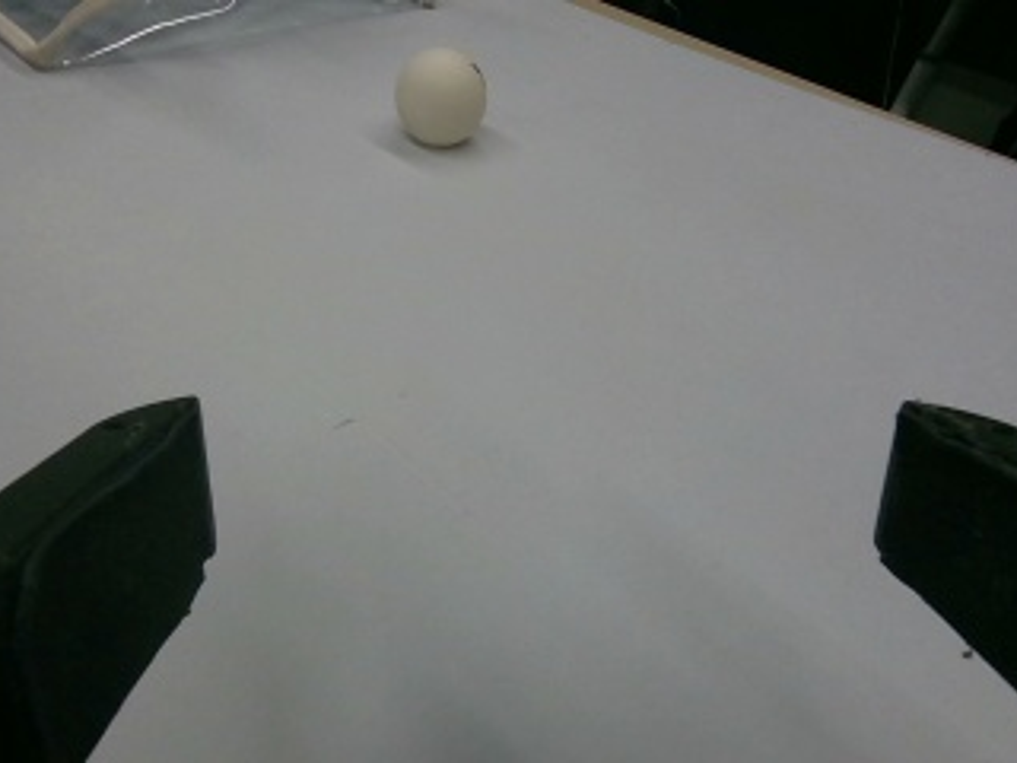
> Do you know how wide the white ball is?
0.038 m
